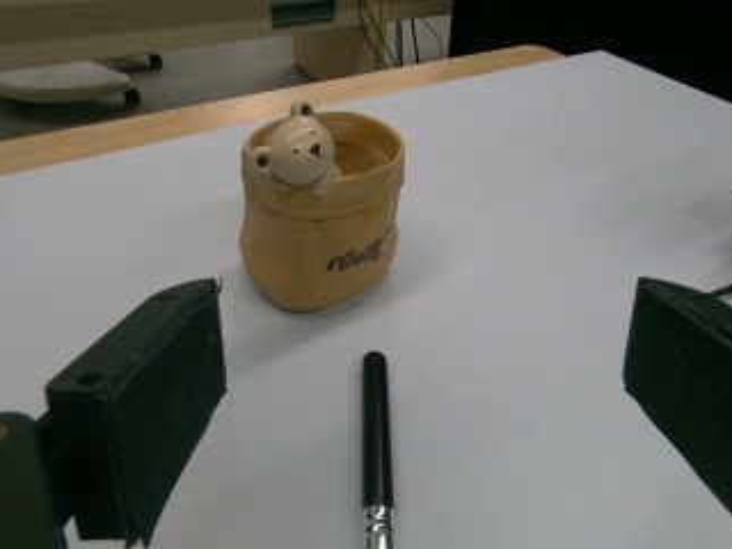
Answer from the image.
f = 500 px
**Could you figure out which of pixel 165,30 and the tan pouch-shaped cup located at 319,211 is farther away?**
pixel 165,30

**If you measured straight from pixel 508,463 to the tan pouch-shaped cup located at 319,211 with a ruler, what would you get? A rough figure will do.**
13 centimeters

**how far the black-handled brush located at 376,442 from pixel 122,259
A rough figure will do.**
18 centimeters

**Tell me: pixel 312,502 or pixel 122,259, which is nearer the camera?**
pixel 312,502

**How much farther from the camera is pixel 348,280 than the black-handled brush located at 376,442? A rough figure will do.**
5 centimeters

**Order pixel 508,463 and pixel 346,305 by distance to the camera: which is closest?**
pixel 508,463

